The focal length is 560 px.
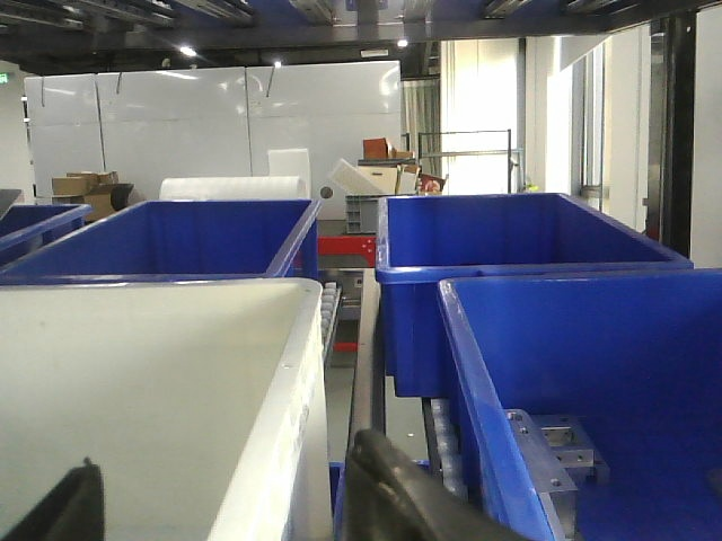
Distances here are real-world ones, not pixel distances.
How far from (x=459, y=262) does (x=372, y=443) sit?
986mm

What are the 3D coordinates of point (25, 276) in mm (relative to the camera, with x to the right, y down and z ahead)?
(-364, 28, 617)

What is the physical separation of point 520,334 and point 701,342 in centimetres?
18.7

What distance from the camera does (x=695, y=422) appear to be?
0.596m

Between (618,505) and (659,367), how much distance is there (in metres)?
0.182

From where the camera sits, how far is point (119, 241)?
3.098ft

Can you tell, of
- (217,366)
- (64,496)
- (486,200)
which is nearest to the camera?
(64,496)

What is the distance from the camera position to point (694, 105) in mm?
1006

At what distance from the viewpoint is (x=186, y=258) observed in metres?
1.088

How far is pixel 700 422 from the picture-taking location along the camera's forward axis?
593mm

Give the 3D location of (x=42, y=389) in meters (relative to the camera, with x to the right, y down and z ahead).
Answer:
(-0.258, 0.113, 0.461)

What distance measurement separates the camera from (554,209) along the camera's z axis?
3.285ft

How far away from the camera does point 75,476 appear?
0.335 ft

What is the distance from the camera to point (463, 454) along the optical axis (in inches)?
20.56

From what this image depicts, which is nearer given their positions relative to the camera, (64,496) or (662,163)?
(64,496)

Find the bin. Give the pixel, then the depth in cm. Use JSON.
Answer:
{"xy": [147, 383], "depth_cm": 45.9}

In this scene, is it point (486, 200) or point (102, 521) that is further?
point (486, 200)

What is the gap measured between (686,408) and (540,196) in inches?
19.70
